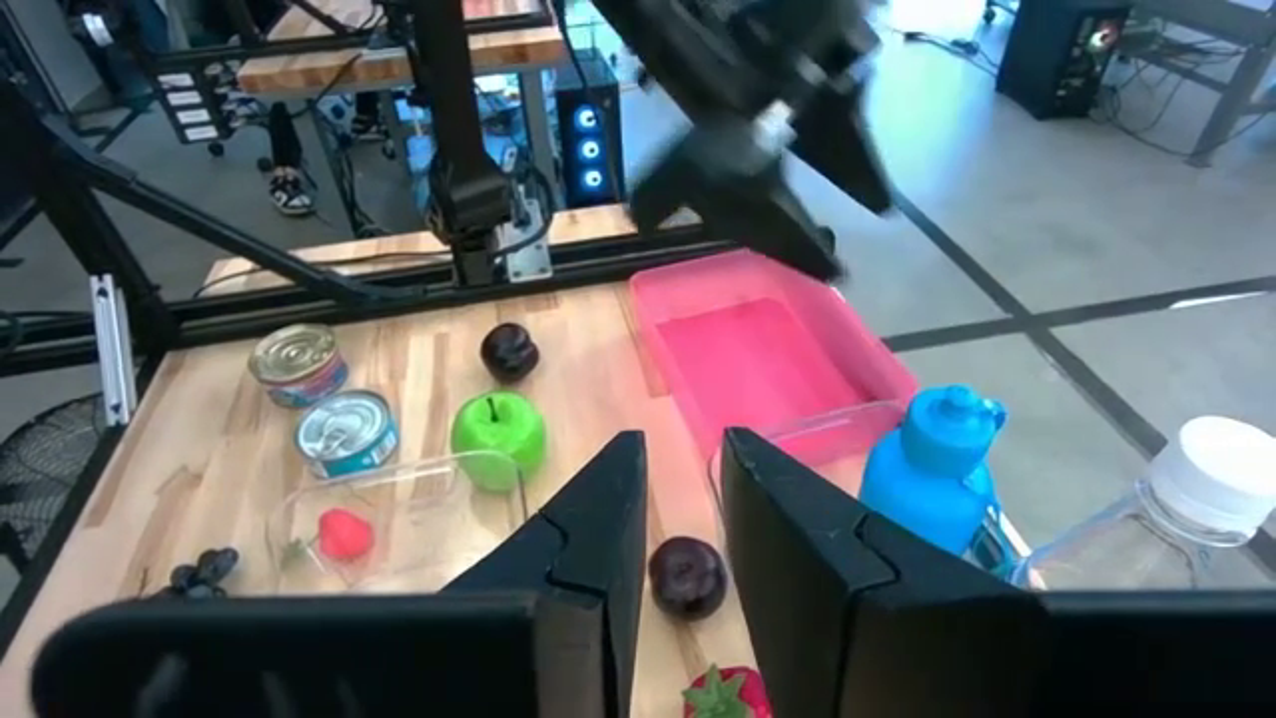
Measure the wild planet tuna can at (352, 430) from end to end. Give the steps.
Physical size ≈ 7.9 cm
Edge pixels: (300, 448), (391, 418)
Size in pixels = √((391 - 300)² + (448 - 418)²) = 96 px
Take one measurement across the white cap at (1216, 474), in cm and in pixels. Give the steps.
Physical size ≈ 3.4 cm
Edge pixels: (1198, 521), (1238, 421)
Size in pixels = √((1238 - 1198)² + (521 - 421)²) = 108 px
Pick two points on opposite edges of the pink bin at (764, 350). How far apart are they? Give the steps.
Physical size ≈ 19.4 cm
Edge pixels: (661, 369), (855, 315)
Size in pixels = √((855 - 661)² + (369 - 315)²) = 201 px
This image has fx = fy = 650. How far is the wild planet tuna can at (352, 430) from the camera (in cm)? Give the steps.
Distance = focal length × physical size / size in pixels = 650 × 7.9 / 96 = 53.5 cm
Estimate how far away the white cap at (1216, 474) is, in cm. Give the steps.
Distance = focal length × physical size / size in pixels = 650 × 3.4 / 108 = 20.5 cm
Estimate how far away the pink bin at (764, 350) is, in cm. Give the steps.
Distance = focal length × physical size / size in pixels = 650 × 19.4 / 201 = 62.7 cm
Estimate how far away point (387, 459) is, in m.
0.594
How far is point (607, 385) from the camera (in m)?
0.658
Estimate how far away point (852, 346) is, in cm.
62.3
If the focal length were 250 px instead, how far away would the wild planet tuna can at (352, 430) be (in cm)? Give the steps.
Distance = focal length × physical size / size in pixels = 250 × 7.9 / 96 = 20.6 cm
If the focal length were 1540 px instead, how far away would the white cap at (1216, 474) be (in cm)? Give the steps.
Distance = focal length × physical size / size in pixels = 1540 × 3.4 / 108 = 48.5 cm
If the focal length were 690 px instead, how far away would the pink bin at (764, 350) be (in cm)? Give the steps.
Distance = focal length × physical size / size in pixels = 690 × 19.4 / 201 = 66.6 cm
